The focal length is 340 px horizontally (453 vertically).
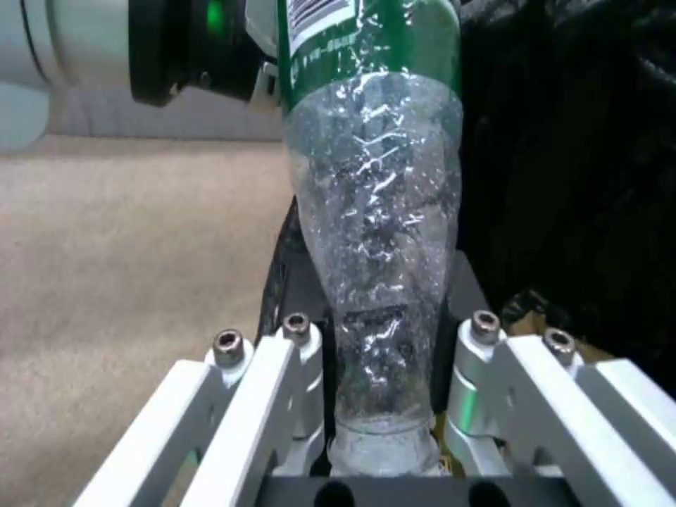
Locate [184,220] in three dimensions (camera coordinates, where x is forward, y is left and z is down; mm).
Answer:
(585, 265, -45)

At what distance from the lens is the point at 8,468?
0.364m

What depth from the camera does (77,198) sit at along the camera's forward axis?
569 millimetres

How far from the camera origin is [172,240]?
22.07 inches

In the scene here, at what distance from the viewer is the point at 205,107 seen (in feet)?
2.128

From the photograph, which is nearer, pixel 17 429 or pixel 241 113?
pixel 17 429

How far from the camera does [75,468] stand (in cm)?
37.6

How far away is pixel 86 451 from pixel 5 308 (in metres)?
0.207

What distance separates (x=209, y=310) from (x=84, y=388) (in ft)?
0.534

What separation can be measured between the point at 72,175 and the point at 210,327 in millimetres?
348

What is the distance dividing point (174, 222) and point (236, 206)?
10.4 centimetres

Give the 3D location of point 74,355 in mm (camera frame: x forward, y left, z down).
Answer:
(438, 341, 98)

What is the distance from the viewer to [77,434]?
39.3 cm

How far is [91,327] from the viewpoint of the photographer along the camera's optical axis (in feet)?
1.515

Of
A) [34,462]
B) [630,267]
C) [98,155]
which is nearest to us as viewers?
[630,267]

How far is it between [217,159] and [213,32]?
22.27 inches

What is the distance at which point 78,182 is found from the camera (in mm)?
587

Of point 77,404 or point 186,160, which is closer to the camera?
point 77,404

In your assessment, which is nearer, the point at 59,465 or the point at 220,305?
the point at 59,465

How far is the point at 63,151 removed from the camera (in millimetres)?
622

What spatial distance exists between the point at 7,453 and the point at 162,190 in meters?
0.347

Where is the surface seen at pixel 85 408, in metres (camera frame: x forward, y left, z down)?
(0.409, 0.305, 0.139)

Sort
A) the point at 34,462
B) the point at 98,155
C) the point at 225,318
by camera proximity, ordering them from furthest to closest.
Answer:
the point at 98,155 > the point at 225,318 > the point at 34,462
